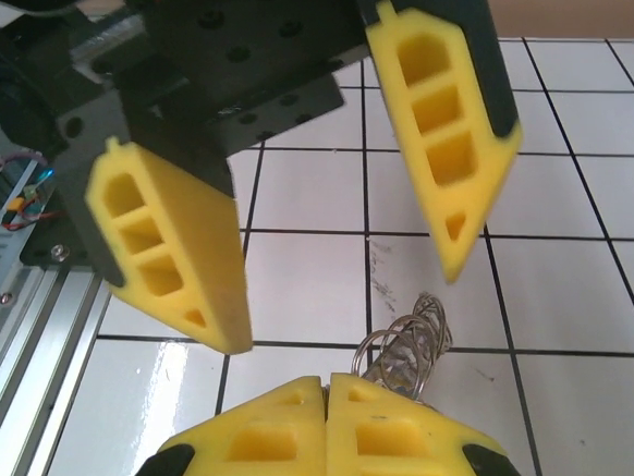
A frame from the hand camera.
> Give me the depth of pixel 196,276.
approx. 11.2 cm
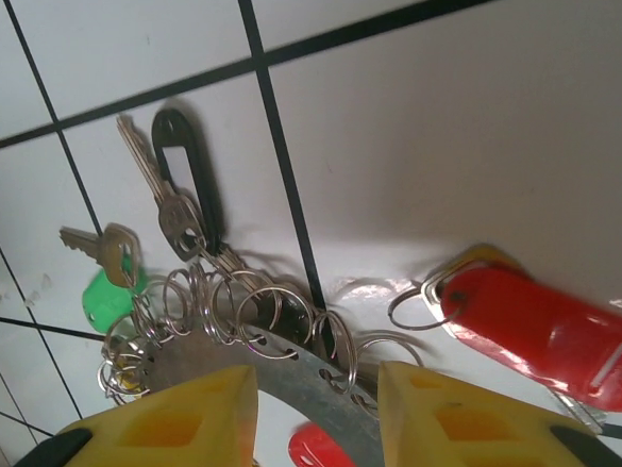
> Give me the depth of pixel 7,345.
approx. 27.9 cm
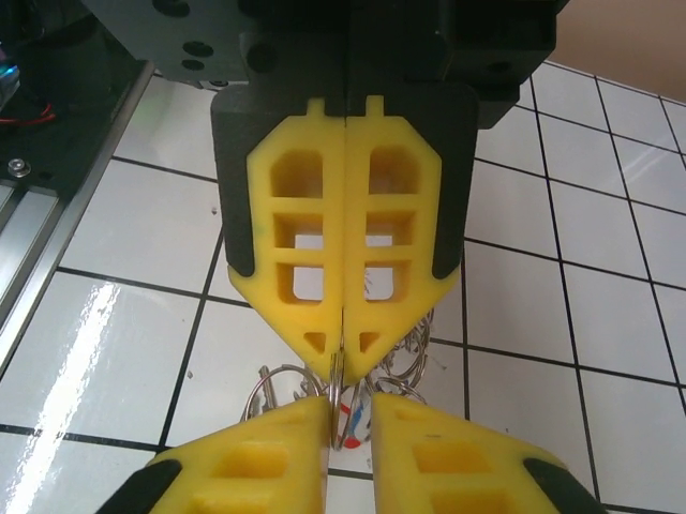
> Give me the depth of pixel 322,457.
approx. 6.9 cm
